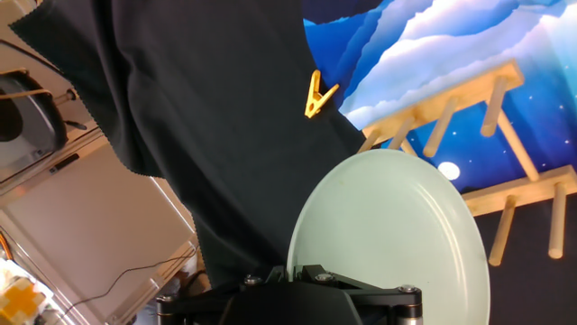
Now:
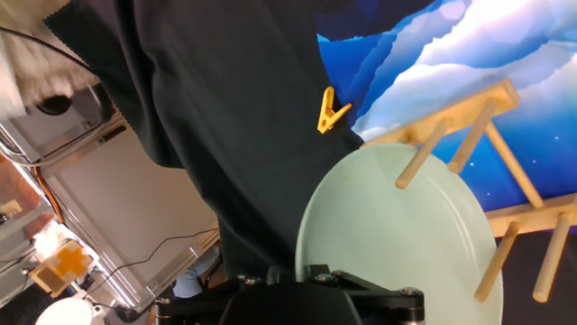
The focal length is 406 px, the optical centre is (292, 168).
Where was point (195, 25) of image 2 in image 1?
[176, 21]
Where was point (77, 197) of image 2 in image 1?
[26, 230]
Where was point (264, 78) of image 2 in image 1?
[249, 69]
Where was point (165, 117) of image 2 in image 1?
[141, 120]
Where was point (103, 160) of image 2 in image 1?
[54, 190]
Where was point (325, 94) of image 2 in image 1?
[312, 78]
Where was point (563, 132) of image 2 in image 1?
[536, 90]
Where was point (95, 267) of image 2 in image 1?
[47, 306]
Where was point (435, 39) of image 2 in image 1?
[417, 13]
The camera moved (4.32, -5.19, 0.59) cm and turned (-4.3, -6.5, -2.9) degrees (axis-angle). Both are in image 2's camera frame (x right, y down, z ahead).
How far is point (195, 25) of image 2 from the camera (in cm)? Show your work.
Same point in image 1: (176, 21)
Lens distortion: small
With the camera's turn undone = (176, 21) rotated by (4.3, 6.5, 2.9) degrees = (230, -15)
Disparity in y = -15 - 25 = -40 px
Pixels from centre = -15 - 168 = -183 px
Depth = (focal length * move down - pixels from centre * move ahead) / disparity = (406 * (-5.19) - (-183) * 0.59) / (-40) = (-2107.14 - (-107.97)) / (-40) = -1999.17 / (-40) = 50.0 cm
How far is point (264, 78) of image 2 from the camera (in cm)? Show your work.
Same point in image 1: (249, 69)
Lens distortion: small
With the camera's turn undone = (249, 69) rotated by (4.3, 6.5, 2.9) degrees = (301, 36)
Disparity in y = 36 - 78 = -42 px
Pixels from centre = 36 - 168 = -132 px
Depth = (focal length * move down - pixels from centre * move ahead) / disparity = (406 * (-5.19) - (-132) * 0.59) / (-42) = (-2107.14 - (-77.88)) / (-42) = -2029.26 / (-42) = 48.3 cm
